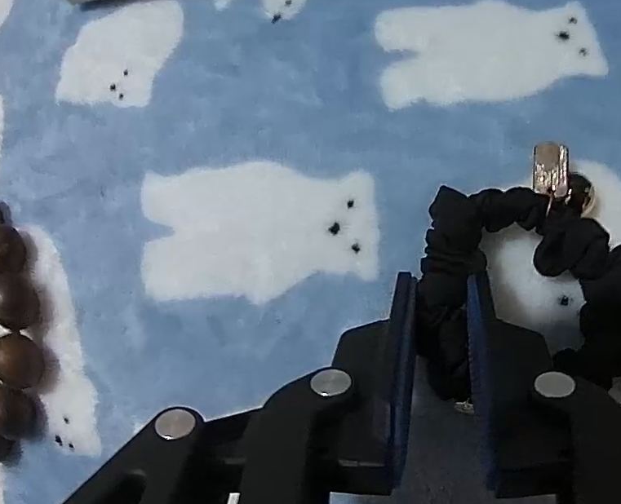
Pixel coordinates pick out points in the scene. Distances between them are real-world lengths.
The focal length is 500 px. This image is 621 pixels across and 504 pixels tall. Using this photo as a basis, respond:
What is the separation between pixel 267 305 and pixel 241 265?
0.015 m

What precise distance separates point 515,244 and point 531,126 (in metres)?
0.040

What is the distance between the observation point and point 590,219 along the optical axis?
0.129 meters

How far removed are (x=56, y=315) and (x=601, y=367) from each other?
18.3cm

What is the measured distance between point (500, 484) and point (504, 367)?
2.4 centimetres

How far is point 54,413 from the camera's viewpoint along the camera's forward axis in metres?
0.166

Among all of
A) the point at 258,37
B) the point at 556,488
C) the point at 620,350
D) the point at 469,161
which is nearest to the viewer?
the point at 556,488

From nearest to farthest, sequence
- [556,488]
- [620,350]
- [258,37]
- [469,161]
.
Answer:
[556,488] < [620,350] < [469,161] < [258,37]

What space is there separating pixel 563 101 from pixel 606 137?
19 millimetres

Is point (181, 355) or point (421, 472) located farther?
point (181, 355)

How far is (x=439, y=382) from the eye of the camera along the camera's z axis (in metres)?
0.132

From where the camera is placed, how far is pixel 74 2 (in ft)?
0.646

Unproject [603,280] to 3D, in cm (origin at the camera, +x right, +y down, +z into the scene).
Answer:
(8.1, 1.1, 12.4)

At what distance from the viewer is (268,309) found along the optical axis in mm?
155

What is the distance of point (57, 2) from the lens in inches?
8.11

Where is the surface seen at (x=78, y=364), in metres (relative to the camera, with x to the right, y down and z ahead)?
(-0.086, 0.043, 0.167)

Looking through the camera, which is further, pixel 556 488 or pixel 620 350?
pixel 620 350

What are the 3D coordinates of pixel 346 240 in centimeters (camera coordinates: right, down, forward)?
(1.1, -0.3, 15.5)

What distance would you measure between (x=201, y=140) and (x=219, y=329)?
6.4 centimetres

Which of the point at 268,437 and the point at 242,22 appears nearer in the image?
the point at 268,437

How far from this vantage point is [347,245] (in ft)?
0.506

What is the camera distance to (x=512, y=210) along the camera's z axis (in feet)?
0.440

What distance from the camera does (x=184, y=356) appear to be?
159mm
